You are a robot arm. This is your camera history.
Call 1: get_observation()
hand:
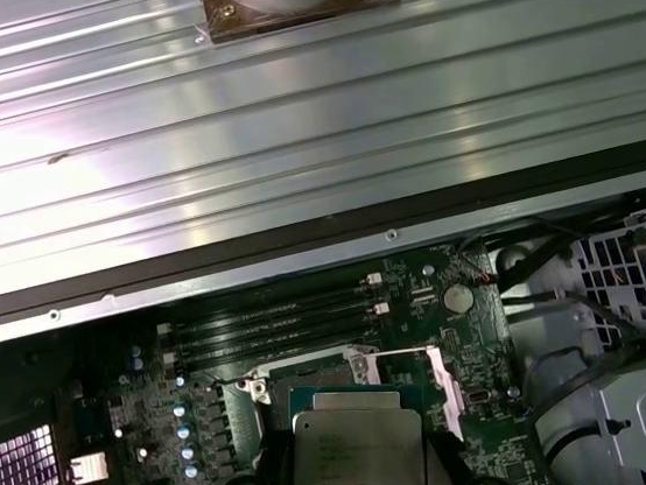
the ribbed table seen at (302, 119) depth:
37.3 cm
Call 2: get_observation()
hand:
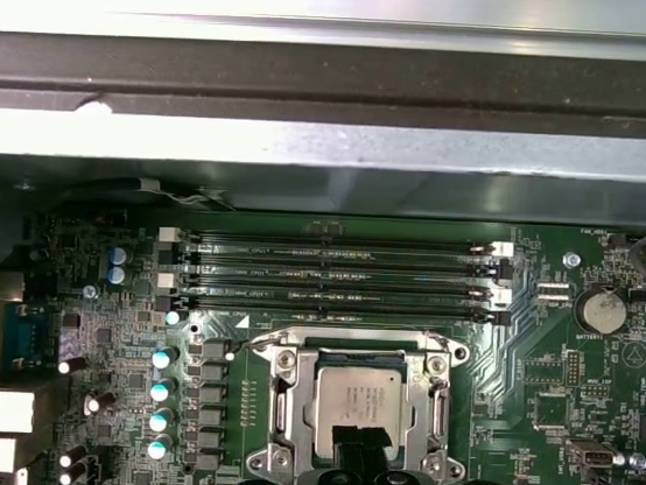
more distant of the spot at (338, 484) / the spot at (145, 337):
the spot at (145, 337)
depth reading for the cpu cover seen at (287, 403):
20.9 cm
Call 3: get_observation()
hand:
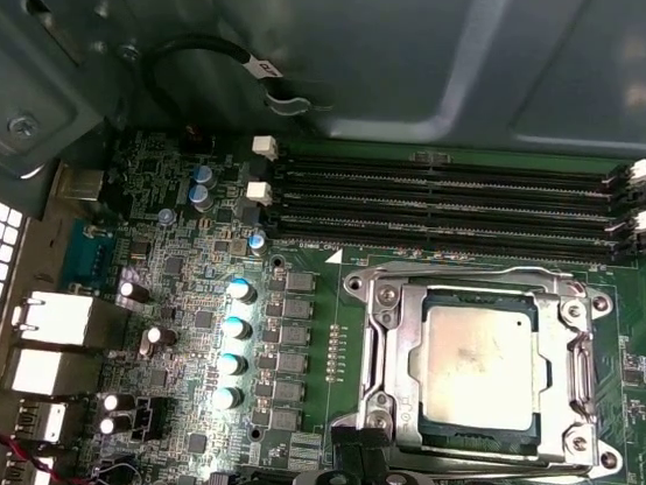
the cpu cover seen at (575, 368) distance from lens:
16.4 cm
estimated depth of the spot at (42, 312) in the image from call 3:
15.7 cm
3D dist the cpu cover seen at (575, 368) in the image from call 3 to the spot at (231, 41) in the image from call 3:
16.6 cm
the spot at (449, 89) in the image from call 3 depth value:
16.8 cm
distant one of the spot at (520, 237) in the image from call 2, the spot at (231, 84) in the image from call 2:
the spot at (520, 237) in the image from call 2
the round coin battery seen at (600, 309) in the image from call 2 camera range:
21.3 cm
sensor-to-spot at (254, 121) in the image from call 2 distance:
7.1 cm
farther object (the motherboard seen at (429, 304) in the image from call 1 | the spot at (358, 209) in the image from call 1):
the motherboard seen at (429, 304) in the image from call 1
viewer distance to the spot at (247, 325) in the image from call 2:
21.7 cm
